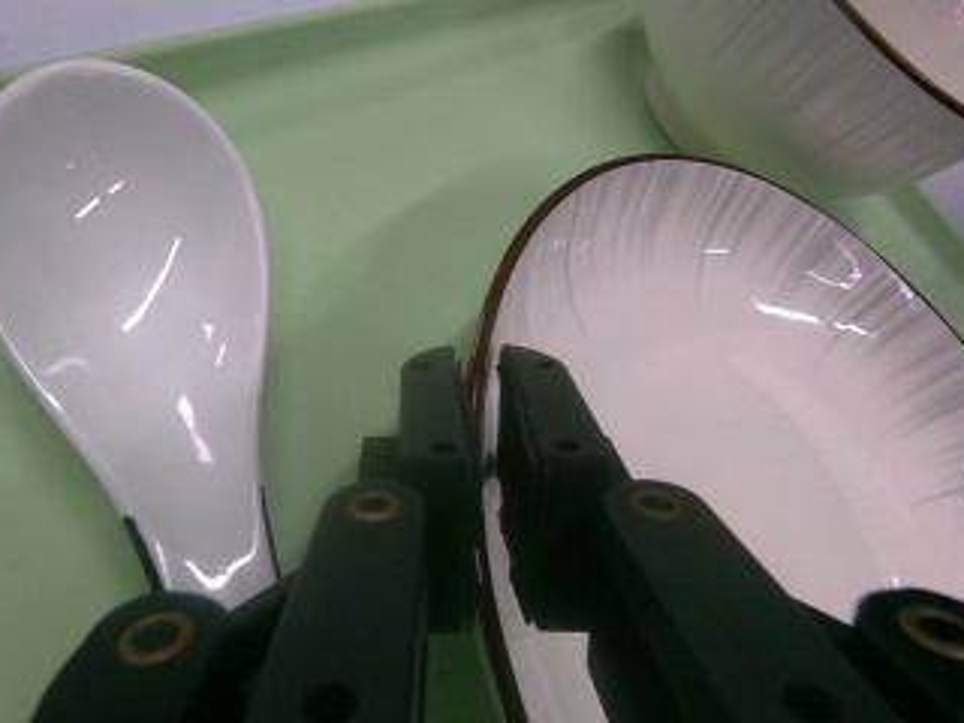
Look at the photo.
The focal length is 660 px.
What's the end-to-end length of the white spoon at (122,284)? In cm, please.
About 7.8 cm.

Let's figure out how wide the white spoon at (122,284) is. In cm, please.
About 3.9 cm.

I want to know how far the white spoon at (122,284) is from the camera. In cm, please.
About 10.0 cm.

